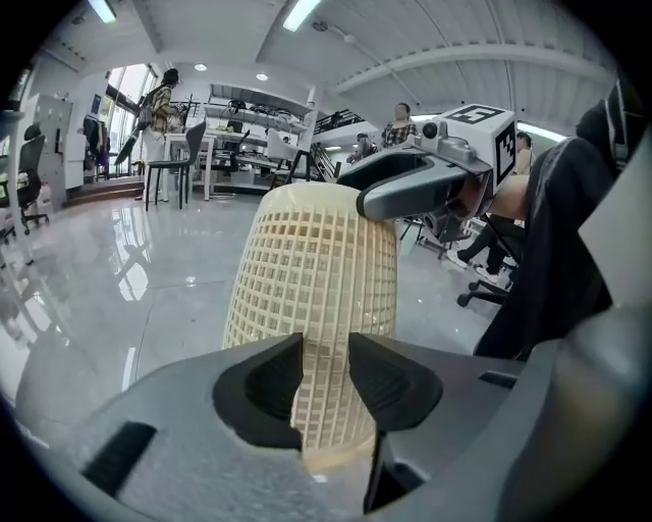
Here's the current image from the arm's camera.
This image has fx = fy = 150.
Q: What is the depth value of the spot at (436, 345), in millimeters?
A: The depth is 380 millimeters.
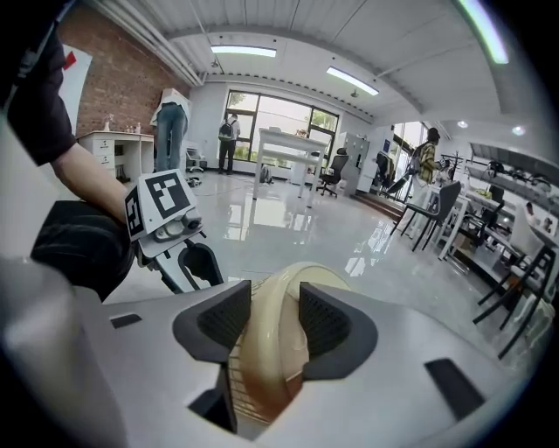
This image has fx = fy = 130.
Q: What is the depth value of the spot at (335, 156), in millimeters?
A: The depth is 2915 millimeters.
